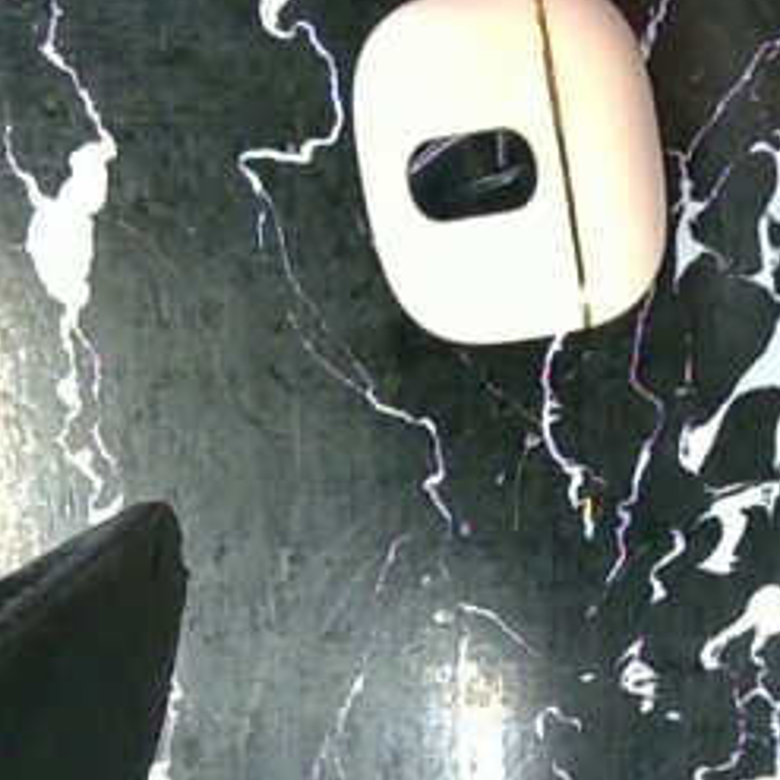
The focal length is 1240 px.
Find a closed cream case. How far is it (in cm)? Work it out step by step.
Position in the image: (506, 165)
Edges: (363, 190), (655, 132)
Apparent span = √((655 - 363)² + (190 - 132)²) = 298 px
Real span ≈ 4.4 cm
Distance from the camera = focal length × real span / apparent span = 1240 × 4.4 / 298 = 18.3 cm
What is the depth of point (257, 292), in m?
0.204
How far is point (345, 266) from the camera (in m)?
0.204
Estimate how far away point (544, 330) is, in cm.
19.0
